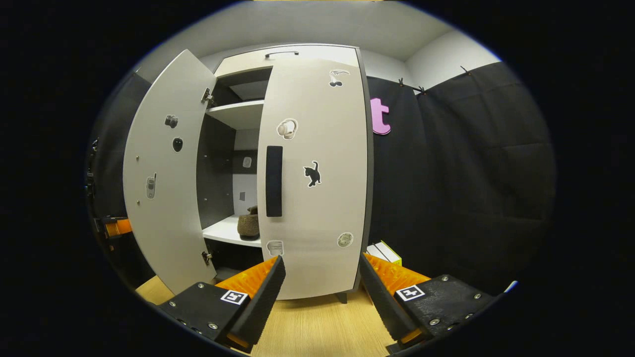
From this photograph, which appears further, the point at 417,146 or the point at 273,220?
the point at 417,146

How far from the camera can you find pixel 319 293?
1.243 feet

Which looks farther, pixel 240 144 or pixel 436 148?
pixel 436 148

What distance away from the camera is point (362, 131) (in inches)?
14.79

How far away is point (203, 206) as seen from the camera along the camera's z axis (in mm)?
435

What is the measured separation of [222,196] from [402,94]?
4.338 feet

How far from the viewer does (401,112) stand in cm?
86.5

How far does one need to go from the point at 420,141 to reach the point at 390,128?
0.812 ft

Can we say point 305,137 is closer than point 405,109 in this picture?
Yes

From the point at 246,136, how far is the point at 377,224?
2.908ft

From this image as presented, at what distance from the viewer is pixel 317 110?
1.194ft

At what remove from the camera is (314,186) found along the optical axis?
368mm

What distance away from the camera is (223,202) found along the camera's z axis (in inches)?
22.80

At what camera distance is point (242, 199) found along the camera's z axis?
675mm

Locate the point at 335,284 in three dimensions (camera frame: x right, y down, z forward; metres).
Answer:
(0.053, 0.353, 0.384)

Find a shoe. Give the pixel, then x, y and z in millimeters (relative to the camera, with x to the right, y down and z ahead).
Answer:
(248, 224), at (-192, 132, 395)

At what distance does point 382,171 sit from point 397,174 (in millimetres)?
106

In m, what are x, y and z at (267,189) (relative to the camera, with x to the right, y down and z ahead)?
(-0.107, 0.017, 0.319)
